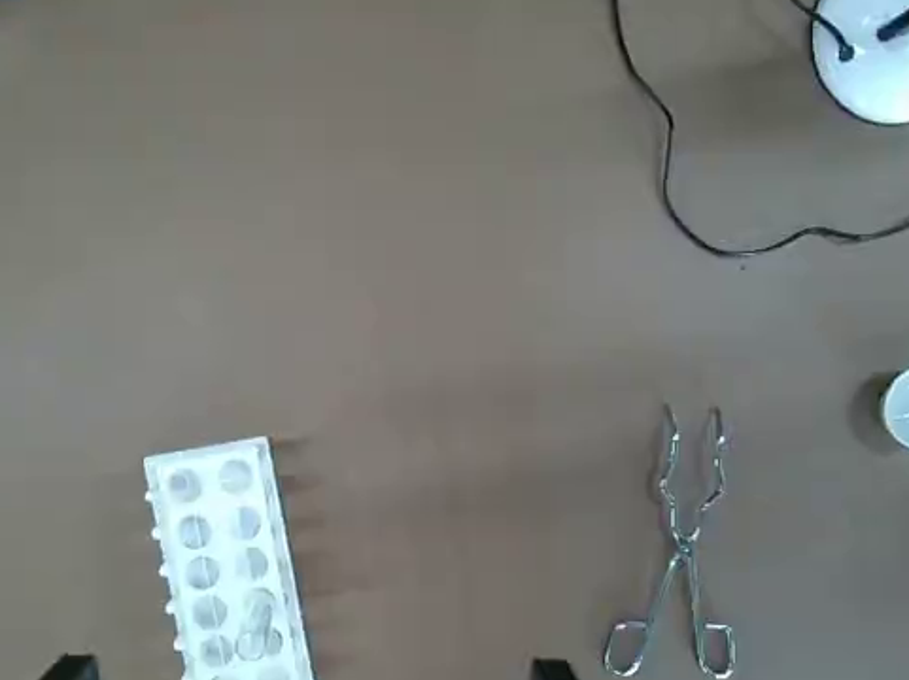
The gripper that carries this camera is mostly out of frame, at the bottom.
How much does the wrist need to advance for the fingertips to be even with the white test-tube rack seen at column 229, row 601? Tell me briefly.
Answer:
About 0.332m.
Does aligning the hand with the white test-tube rack seen at column 229, row 601 involve moving right? Return a boolean.
Answer:
False
